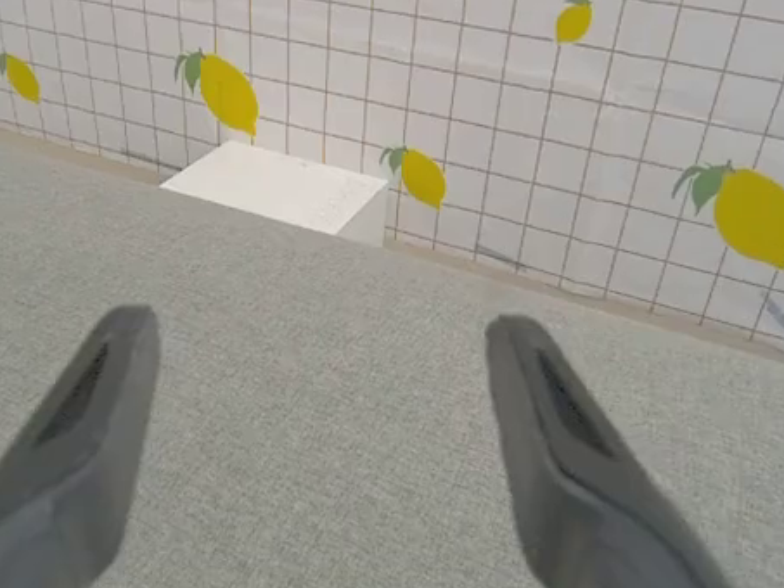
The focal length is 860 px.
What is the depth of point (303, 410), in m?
0.327
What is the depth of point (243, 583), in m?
0.261
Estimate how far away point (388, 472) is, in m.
0.301
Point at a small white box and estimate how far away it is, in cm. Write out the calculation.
Pixel: (248, 178)
Edge pixels: (191, 164), (382, 213)
Apparent span = √((382 − 191)² + (213 − 164)²) = 197 px
Physical span ≈ 24.1 cm
Depth = focal length × physical span / apparent span = 860 × 24.1 / 197 = 105.2 cm
